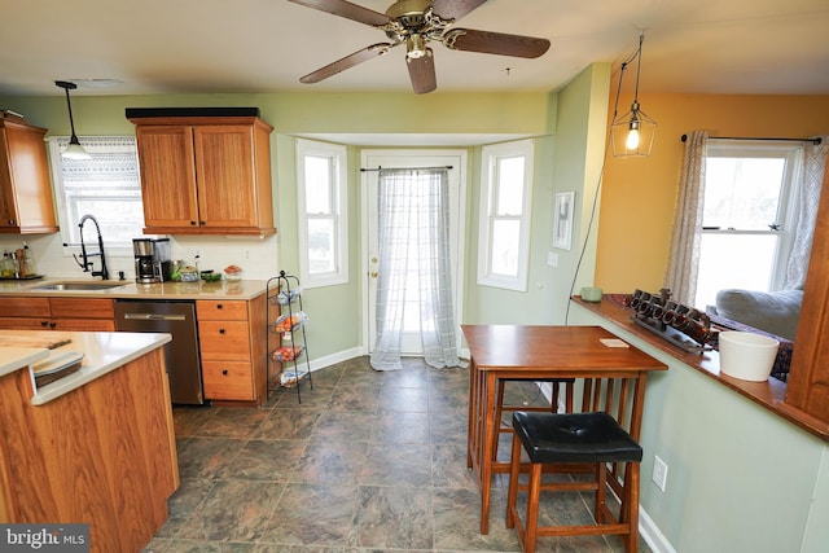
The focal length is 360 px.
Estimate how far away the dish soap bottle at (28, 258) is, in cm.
326.0
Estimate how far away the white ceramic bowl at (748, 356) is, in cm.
126.4
